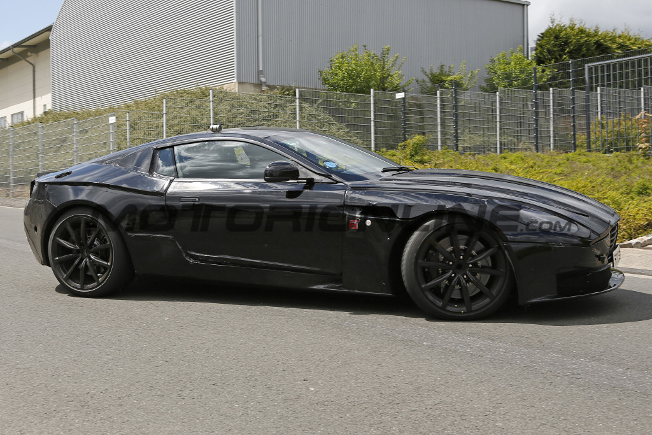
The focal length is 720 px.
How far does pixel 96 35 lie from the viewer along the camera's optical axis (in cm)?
3709

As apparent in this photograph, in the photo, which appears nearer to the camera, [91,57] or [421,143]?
[421,143]

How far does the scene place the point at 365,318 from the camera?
5000 mm

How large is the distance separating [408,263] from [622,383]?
1.63 metres

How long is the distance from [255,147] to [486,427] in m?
3.19

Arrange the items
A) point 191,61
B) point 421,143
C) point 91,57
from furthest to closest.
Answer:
1. point 91,57
2. point 191,61
3. point 421,143

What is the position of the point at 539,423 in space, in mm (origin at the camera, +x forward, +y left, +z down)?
(3006, -891, 860)

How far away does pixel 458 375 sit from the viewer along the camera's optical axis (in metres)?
3.69

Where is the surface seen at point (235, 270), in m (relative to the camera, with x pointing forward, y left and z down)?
(5.42, 0.68, 0.40)

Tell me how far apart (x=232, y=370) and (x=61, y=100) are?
39.5 meters

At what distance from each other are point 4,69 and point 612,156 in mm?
43535

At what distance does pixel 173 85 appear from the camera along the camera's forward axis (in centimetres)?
3125

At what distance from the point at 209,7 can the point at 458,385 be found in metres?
27.7

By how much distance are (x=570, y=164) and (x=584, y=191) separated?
372 centimetres

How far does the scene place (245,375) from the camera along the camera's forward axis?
3764 mm

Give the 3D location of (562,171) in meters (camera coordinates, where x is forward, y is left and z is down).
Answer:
(12.92, -4.24, -0.82)

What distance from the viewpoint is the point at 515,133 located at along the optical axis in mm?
19859

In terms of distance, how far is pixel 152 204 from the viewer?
570 cm

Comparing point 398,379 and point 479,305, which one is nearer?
point 398,379

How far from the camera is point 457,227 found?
15.4 feet

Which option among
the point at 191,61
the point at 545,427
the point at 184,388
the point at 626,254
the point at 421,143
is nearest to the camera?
the point at 545,427

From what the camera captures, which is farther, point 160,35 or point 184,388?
point 160,35

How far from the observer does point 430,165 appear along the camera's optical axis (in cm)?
1486
